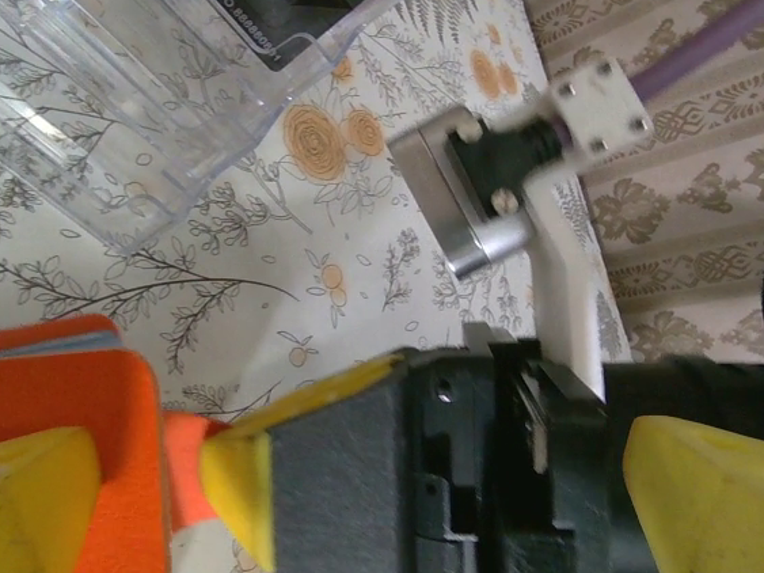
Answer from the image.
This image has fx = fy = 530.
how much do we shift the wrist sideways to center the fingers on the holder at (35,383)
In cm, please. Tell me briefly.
From here, 6.0 cm left.
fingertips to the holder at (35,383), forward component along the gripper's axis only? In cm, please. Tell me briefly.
Around 0.7 cm forward.
